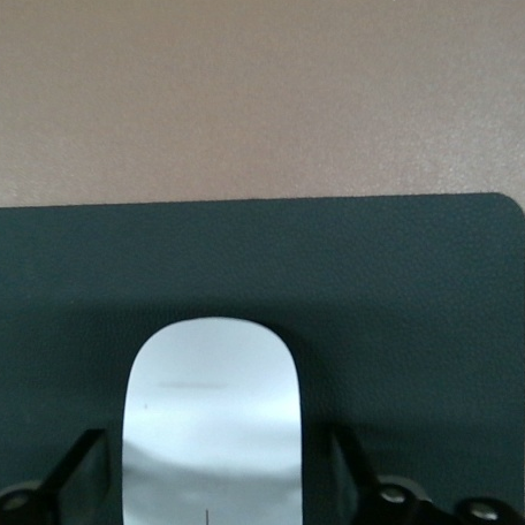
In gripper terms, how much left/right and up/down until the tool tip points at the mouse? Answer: left: 0.1 cm; up: 2.1 cm
